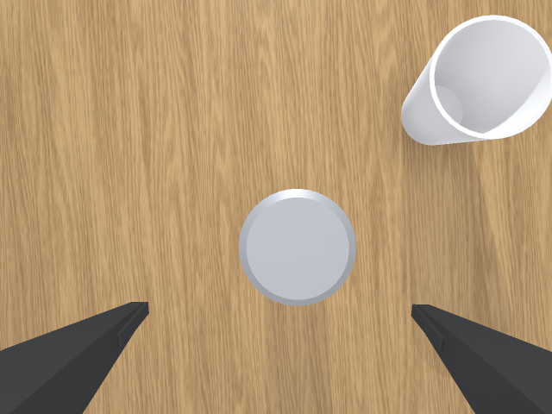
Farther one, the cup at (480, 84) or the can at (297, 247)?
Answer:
the cup
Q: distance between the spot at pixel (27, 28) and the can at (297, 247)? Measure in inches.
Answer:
13.0 inches
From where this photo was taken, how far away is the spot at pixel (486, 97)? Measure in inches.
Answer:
9.1 inches
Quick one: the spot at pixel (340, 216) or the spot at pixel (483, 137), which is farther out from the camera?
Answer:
the spot at pixel (483, 137)
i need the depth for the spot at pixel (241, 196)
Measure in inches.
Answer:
10.4 inches
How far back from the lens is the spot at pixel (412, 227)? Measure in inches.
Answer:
10.2 inches
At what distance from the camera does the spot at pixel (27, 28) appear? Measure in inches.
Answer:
10.6 inches
